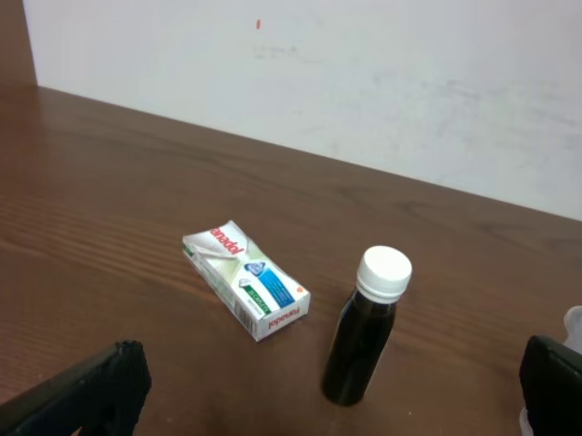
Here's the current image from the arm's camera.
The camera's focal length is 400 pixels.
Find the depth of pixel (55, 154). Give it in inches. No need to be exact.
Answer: 20 in
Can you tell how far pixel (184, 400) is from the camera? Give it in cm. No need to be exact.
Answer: 26 cm
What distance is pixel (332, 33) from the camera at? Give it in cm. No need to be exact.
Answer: 52 cm
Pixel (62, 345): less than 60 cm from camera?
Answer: yes
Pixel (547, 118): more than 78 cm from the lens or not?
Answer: no
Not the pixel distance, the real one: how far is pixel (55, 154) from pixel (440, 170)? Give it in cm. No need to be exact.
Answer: 52 cm
